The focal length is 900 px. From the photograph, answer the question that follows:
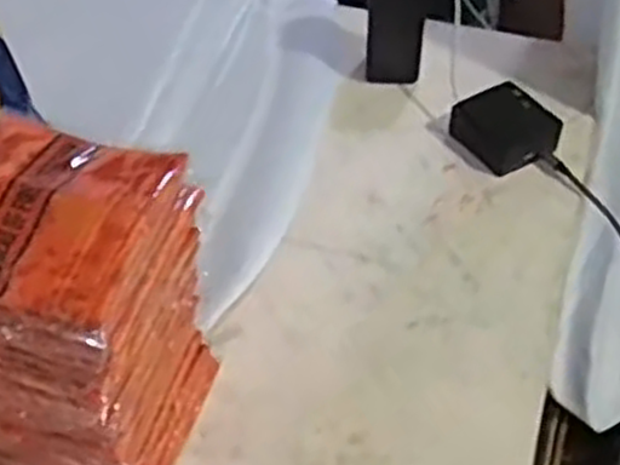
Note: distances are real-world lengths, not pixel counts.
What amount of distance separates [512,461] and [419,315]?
0.140 metres

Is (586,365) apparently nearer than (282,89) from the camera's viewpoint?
No

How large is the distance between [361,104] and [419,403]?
343mm

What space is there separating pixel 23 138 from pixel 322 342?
0.290 m

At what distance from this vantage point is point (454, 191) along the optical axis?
80.8 centimetres

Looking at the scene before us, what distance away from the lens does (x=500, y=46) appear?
95.1 cm

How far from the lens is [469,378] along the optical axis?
68.8cm

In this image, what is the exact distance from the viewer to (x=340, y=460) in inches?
25.11

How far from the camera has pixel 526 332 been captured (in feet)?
2.349

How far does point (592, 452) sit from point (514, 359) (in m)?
0.430

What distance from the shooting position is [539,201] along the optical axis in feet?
2.630

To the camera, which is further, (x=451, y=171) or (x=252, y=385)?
(x=451, y=171)

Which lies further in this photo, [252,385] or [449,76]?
[449,76]

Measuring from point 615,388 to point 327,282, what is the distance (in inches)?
18.78

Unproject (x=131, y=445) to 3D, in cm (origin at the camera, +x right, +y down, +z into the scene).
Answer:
(-11.5, 13.6, 57.4)

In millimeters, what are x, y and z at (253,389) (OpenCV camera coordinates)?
(-43, 118, 678)

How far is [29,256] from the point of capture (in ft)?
1.561

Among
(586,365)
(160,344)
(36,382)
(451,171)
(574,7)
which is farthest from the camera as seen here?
(586,365)

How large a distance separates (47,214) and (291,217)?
34.1 cm

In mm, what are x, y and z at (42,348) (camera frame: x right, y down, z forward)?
(-140, 61, 467)

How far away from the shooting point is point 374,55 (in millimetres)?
895

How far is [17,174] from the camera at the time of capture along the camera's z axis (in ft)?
1.656

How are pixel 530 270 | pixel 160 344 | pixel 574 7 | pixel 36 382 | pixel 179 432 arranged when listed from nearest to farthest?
pixel 36 382
pixel 160 344
pixel 179 432
pixel 530 270
pixel 574 7
